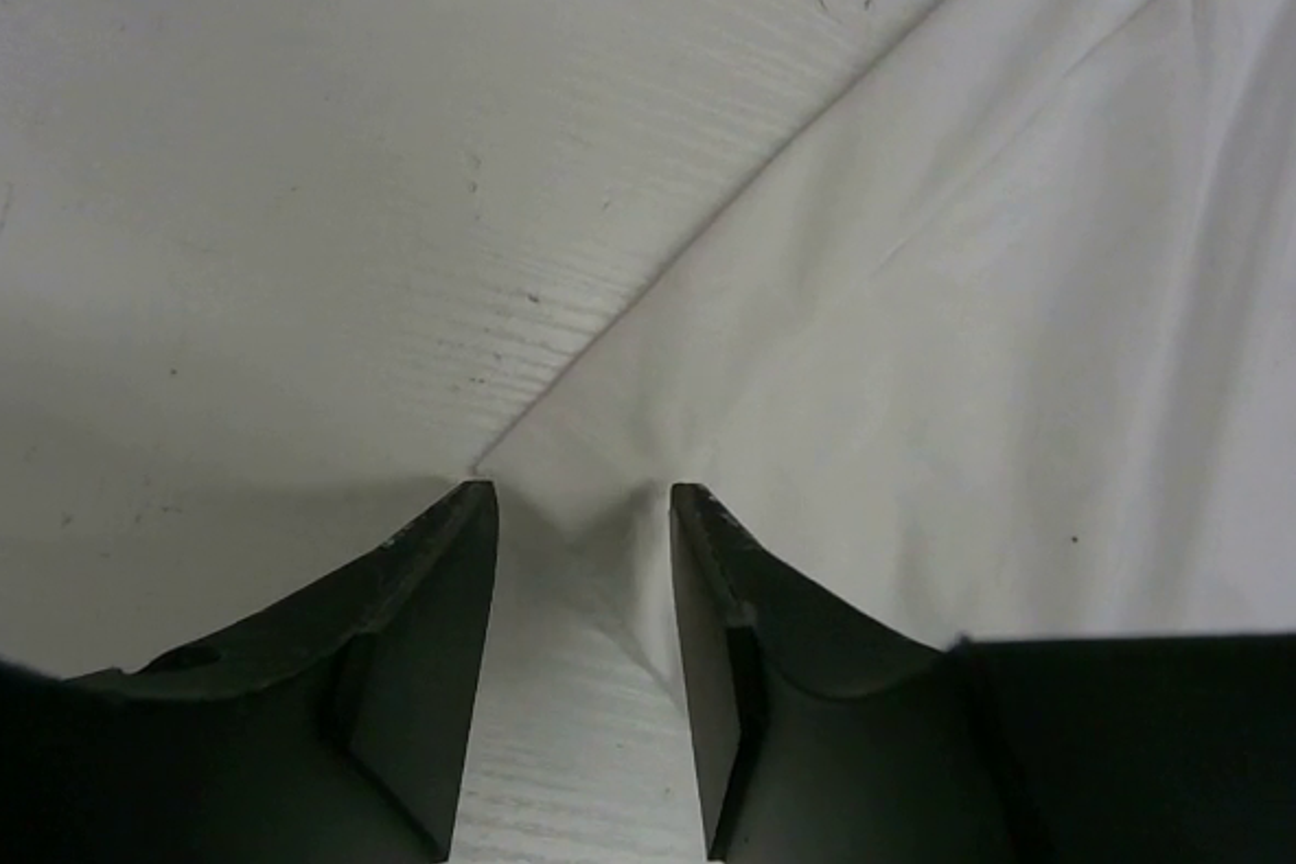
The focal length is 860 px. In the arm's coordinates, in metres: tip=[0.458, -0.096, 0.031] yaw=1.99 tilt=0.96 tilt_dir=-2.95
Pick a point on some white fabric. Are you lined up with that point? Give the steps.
White fabric: pixel (988, 357)
Where the gripper would land, going straight down: (556, 498)
Offset right in the picture: about 0.099 m
Offset up in the picture: about 0.029 m
Picture right, in the arm's axes = (cos(yaw), sin(yaw)) = (cos(1.99), sin(1.99)) = (-0.407, 0.913)
Picture up, in the arm's axes = (-sin(yaw), cos(yaw)) = (-0.913, -0.407)
Move = offset right * picture right + offset up * picture up = 0.099 * (-0.407, 0.913) + 0.029 * (-0.913, -0.407) = (-0.067, 0.079) m
Target = tip + move = (0.458, -0.096) + (-0.067, 0.079) = (0.391, -0.017) m
Distance to move = sqrt((-0.067)^2 + 0.079^2) = 0.104 m
Lined up (within 0.02 m)? 0.104 >= 0.02, so no
